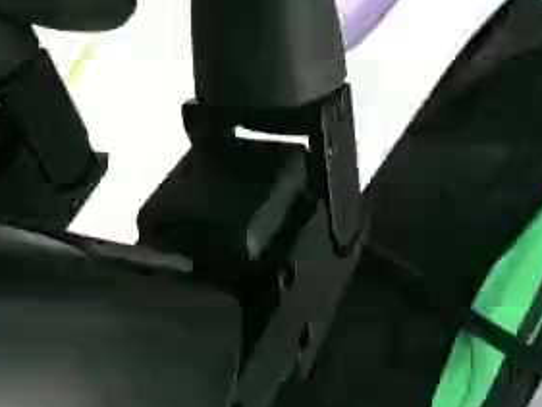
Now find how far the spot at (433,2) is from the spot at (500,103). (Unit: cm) 43.1 centimetres.
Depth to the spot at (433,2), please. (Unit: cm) 56.3 centimetres.
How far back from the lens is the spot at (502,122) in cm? 94.6 centimetres.
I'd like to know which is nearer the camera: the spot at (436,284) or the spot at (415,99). The spot at (415,99).
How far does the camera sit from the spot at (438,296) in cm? 84.7 centimetres.
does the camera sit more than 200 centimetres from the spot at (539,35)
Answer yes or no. No.
